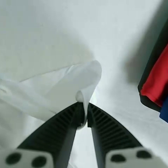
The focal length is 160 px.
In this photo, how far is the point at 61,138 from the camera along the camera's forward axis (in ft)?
0.30

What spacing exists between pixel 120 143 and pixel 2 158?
0.192 feet

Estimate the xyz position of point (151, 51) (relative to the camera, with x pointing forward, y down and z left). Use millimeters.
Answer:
(200, -42, -87)

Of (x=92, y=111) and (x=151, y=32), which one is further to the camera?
(x=151, y=32)

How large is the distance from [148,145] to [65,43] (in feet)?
0.66

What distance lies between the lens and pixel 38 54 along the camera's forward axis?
223 mm

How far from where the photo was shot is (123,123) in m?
0.24

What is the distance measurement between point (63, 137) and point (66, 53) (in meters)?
0.15

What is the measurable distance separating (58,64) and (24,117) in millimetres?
90

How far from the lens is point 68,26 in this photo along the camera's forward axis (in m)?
0.21

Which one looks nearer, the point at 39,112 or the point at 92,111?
the point at 92,111

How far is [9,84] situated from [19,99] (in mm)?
26

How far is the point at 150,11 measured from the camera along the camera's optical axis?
20.6cm

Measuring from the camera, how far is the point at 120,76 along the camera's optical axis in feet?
0.74

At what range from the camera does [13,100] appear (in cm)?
22.5

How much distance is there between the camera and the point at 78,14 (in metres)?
0.21

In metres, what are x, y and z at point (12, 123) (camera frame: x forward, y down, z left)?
(0.235, 0.057, 0.103)

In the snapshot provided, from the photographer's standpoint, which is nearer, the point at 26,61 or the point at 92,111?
the point at 92,111

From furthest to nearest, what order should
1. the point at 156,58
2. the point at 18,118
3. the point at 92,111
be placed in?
1. the point at 18,118
2. the point at 156,58
3. the point at 92,111

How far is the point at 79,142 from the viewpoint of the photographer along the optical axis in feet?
0.81

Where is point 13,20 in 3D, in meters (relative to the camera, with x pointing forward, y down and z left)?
(0.216, -0.084, 0.093)

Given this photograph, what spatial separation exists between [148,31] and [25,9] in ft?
0.55

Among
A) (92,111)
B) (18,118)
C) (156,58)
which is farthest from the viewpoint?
(18,118)
